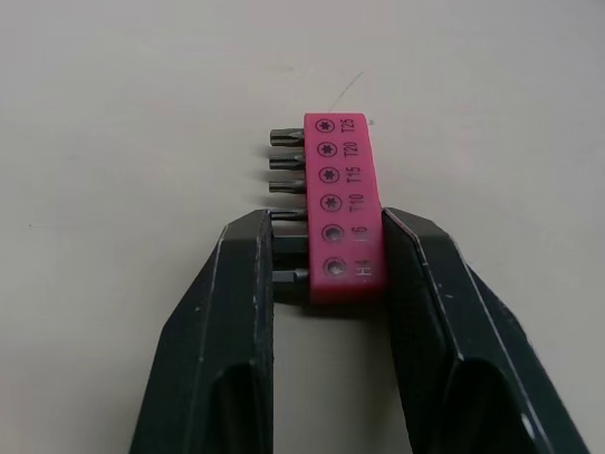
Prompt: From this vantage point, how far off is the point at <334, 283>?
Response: Roughly 0.085 m from the viewpoint.

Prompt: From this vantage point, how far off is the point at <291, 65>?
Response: Roughly 0.126 m from the viewpoint.

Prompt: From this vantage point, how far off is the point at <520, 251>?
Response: Roughly 0.099 m from the viewpoint.

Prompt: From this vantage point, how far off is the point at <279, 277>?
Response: Roughly 0.091 m from the viewpoint.

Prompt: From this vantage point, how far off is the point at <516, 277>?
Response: Roughly 0.096 m from the viewpoint.

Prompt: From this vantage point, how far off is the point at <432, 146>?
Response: Roughly 0.112 m from the viewpoint.

